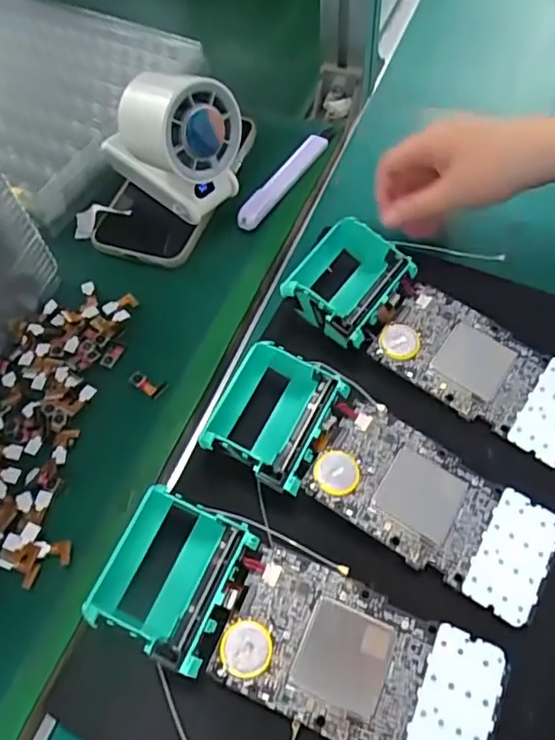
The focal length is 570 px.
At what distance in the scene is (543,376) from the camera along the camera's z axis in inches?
13.77

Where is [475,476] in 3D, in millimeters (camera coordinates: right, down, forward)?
(110, 59, 316)

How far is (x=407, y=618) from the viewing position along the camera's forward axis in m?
0.279

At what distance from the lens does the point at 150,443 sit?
337mm

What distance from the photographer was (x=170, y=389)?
1.155 feet

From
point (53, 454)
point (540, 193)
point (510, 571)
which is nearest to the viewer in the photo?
point (510, 571)

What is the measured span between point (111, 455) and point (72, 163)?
251mm

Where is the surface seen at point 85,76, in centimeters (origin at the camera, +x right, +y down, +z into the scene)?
(-16.3, -24.9, 48.3)

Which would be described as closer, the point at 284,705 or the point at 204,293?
the point at 284,705

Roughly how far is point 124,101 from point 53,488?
254 mm

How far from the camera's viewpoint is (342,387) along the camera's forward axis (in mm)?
317

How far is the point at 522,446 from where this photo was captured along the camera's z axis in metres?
0.331

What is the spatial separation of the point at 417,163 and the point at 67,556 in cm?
32.0

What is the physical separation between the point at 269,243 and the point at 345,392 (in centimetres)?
15.2

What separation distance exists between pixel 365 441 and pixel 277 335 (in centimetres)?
9.9

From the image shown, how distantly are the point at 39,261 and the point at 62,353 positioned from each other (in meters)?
0.069

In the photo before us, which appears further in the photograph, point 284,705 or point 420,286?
point 420,286

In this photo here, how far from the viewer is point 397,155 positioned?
384mm

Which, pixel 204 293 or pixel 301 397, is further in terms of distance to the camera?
pixel 204 293

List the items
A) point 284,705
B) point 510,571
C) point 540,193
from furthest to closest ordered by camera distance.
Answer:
point 540,193, point 510,571, point 284,705

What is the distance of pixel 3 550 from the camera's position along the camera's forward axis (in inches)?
11.96

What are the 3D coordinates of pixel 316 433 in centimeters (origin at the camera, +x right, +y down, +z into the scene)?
(2.1, 3.5, 31.1)

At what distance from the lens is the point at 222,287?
1.282 feet
